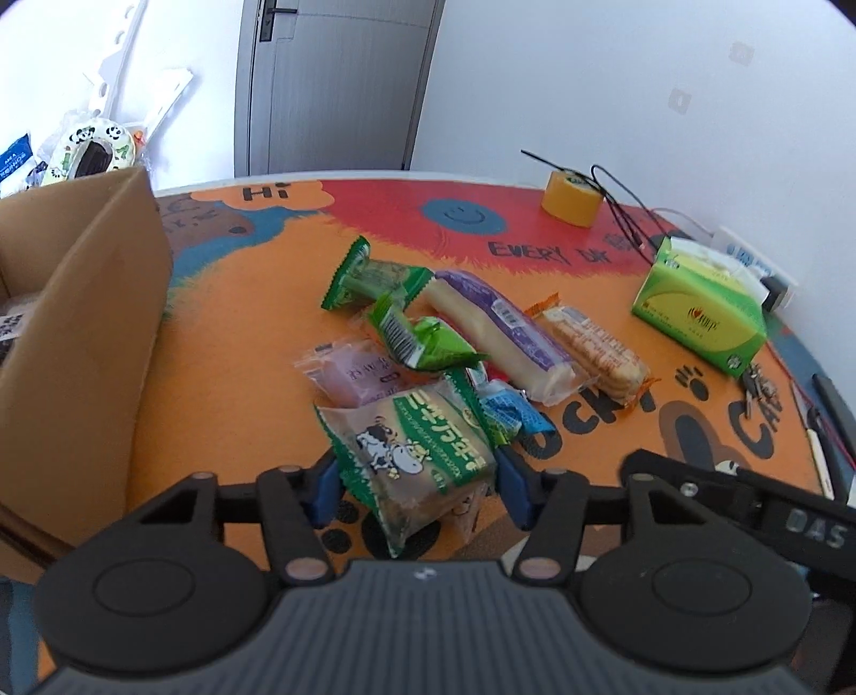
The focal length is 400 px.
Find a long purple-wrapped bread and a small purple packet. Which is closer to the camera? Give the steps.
Long purple-wrapped bread: at (503, 337), depth ~ 23.1 cm
Small purple packet: at (359, 369), depth ~ 19.5 cm
Compare the depths: 19.5 < 23.1
Closer to the camera: small purple packet
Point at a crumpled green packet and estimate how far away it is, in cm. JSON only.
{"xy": [428, 342], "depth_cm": 18.7}
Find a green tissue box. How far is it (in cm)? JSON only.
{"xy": [701, 316], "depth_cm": 29.2}
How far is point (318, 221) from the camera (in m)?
0.35
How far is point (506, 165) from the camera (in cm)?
118.4
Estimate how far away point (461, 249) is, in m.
0.36
